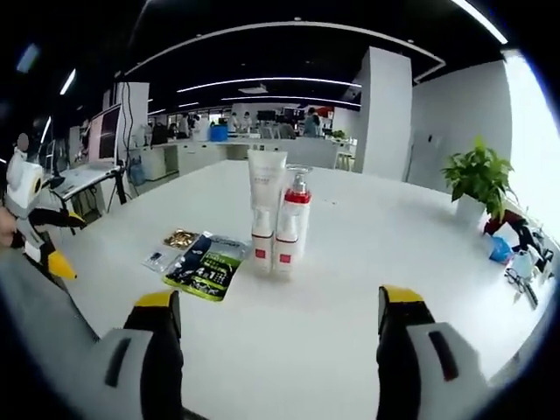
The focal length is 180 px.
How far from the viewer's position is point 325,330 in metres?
0.20

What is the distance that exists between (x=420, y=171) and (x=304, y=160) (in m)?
2.45

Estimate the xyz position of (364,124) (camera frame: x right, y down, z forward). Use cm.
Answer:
(127.4, -125.6, 231.3)

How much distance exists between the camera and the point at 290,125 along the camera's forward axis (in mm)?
4112

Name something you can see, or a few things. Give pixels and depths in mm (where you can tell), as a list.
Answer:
- tall tube (265, 206)
- red-capped pump bottle (298, 198): 265 mm

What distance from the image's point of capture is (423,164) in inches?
89.78

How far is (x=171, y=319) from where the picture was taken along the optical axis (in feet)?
0.22

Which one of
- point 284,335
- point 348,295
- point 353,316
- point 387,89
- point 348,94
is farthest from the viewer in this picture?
point 348,94

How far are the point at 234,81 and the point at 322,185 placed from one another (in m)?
5.05

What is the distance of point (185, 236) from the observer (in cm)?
37.0

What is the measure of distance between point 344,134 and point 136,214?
221.50 inches

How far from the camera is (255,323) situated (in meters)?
0.20

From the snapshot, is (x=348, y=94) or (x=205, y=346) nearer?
(x=205, y=346)

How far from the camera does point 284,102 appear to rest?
514.7 cm

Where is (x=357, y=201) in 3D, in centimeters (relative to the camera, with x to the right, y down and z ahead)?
(28.0, -2.7, 61.3)

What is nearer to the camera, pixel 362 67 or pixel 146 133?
pixel 362 67

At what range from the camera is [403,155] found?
2199 millimetres

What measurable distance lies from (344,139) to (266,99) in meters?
2.77
